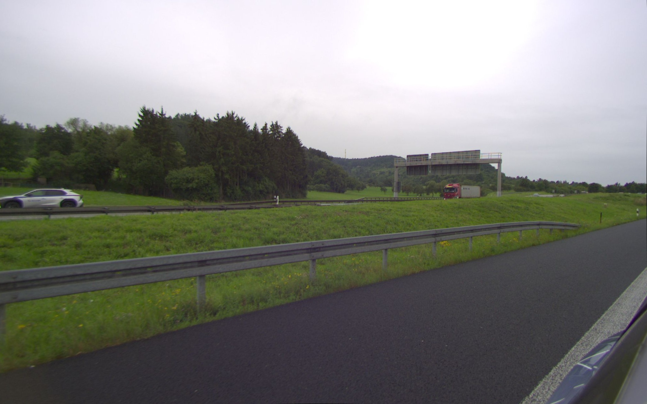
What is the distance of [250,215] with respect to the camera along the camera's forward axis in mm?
12243

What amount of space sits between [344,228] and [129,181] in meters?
60.2

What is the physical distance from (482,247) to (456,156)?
55.7 meters

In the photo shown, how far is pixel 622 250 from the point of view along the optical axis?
33.2 feet

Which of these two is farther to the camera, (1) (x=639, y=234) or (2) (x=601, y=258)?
(1) (x=639, y=234)

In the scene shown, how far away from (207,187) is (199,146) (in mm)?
15106

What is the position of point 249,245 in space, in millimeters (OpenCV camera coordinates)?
(-1849, 1216, 8844)

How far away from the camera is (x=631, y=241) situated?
1233 centimetres

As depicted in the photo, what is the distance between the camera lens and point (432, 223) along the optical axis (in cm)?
1512

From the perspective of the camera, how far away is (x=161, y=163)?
6046 centimetres

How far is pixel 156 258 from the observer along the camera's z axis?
7.26 m

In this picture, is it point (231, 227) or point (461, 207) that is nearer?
point (231, 227)

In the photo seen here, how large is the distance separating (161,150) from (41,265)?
62.2 metres

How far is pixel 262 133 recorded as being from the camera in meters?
79.7

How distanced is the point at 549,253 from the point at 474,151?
177 ft

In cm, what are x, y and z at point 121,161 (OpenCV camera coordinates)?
(-3602, -640, 6097)

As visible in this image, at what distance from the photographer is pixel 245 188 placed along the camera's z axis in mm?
68691

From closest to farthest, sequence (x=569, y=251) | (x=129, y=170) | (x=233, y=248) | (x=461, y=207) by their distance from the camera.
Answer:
(x=233, y=248), (x=569, y=251), (x=461, y=207), (x=129, y=170)

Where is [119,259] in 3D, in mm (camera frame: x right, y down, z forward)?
(-4157, 1236, 6958)

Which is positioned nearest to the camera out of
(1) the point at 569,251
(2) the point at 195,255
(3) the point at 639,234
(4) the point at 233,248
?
(2) the point at 195,255

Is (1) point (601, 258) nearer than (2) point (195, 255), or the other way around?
(2) point (195, 255)

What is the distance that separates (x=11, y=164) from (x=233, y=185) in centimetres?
3758

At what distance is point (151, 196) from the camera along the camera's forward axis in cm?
5677
